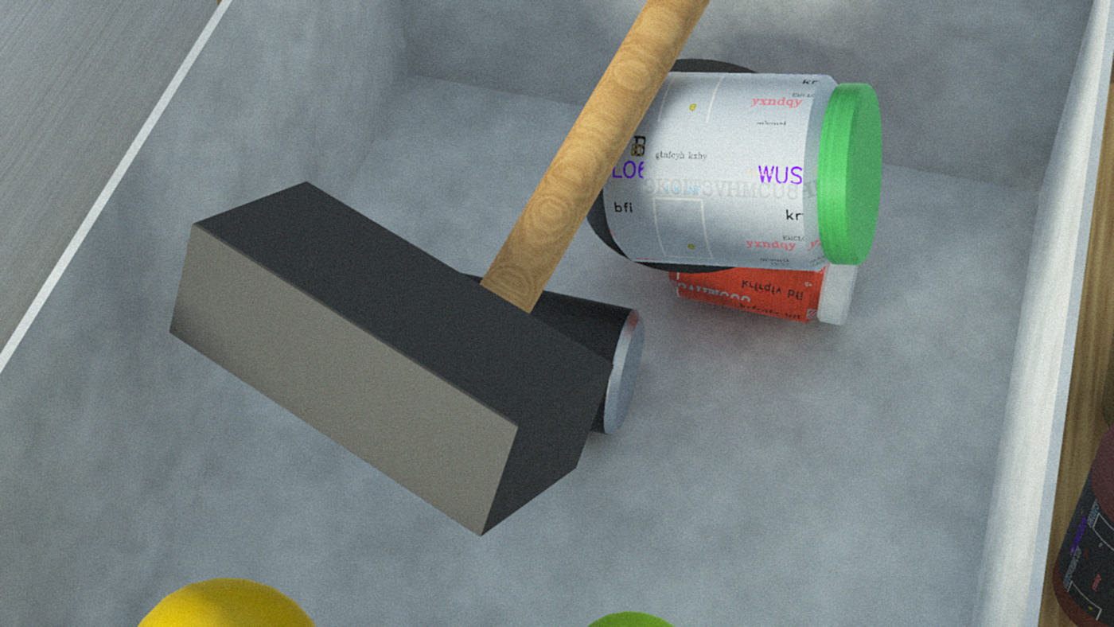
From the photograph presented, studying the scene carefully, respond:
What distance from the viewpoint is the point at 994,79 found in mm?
977

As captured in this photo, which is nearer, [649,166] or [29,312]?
[29,312]

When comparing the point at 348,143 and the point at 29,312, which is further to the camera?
the point at 348,143

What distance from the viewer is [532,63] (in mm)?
1067

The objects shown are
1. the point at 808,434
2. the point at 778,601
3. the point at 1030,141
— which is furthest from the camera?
the point at 1030,141

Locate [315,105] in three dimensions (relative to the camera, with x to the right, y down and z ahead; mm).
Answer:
(-131, -113, 955)

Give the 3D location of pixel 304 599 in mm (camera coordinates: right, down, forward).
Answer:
(-124, 140, 863)

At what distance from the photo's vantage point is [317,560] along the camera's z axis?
0.877 m

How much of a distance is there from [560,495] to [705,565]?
0.273 feet

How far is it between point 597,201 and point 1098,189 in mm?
323

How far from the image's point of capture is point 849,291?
3.036 ft

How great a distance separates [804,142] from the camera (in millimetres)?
763

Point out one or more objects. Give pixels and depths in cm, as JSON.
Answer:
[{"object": "jar", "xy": [750, 173], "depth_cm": 77.0}]

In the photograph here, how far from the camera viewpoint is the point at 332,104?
981 millimetres

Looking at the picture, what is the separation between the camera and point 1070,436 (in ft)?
3.024

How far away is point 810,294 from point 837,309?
1.7 centimetres

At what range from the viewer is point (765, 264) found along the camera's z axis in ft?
2.628

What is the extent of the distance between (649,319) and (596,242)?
0.065 m
